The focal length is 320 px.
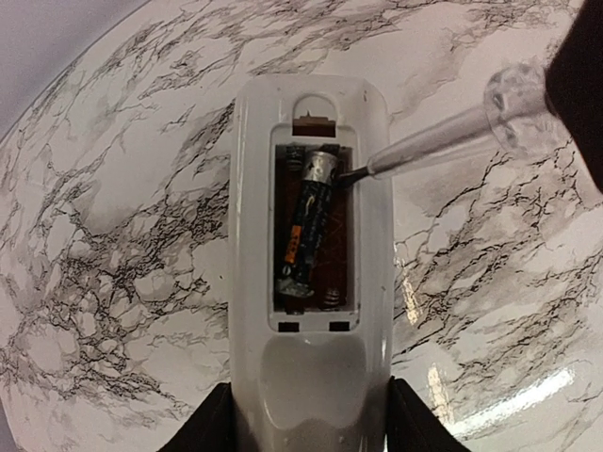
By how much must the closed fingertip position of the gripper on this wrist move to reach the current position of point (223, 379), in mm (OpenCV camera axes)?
(-55, 42, 95)

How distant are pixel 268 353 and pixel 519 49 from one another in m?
0.252

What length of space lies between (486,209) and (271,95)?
14.0 centimetres

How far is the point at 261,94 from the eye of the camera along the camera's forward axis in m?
0.088

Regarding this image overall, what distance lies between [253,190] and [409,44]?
183mm

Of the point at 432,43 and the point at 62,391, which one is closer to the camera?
the point at 432,43

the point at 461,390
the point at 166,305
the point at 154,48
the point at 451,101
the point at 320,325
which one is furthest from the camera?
the point at 154,48

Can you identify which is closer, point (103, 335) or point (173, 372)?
point (173, 372)

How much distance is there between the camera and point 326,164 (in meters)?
0.087

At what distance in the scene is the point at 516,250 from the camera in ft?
0.513

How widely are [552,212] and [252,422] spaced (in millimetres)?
192

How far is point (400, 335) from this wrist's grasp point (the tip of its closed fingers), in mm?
89

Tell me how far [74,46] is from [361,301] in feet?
1.631

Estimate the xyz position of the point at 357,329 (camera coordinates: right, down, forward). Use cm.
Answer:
(1.3, 2.6, 8.2)

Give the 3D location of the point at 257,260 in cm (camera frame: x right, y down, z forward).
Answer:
(-1.3, 0.7, 8.4)

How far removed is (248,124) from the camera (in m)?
0.088

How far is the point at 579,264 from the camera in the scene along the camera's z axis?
0.144 meters

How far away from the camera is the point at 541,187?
0.515 feet

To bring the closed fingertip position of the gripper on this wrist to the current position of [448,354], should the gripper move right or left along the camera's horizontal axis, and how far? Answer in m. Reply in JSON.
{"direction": "right", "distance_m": 0.078}

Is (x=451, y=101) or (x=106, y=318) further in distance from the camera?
(x=106, y=318)

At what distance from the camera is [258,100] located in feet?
0.289

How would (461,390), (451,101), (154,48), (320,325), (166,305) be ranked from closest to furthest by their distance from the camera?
(320,325)
(461,390)
(451,101)
(166,305)
(154,48)

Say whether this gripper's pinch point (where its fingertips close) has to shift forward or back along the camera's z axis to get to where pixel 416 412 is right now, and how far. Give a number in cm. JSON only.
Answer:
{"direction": "back", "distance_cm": 2.4}

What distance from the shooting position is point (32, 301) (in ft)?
0.830

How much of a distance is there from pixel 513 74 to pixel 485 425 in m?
0.226

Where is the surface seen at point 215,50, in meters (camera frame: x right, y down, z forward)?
(-0.078, -0.155, 0.233)

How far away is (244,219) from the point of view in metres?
0.086
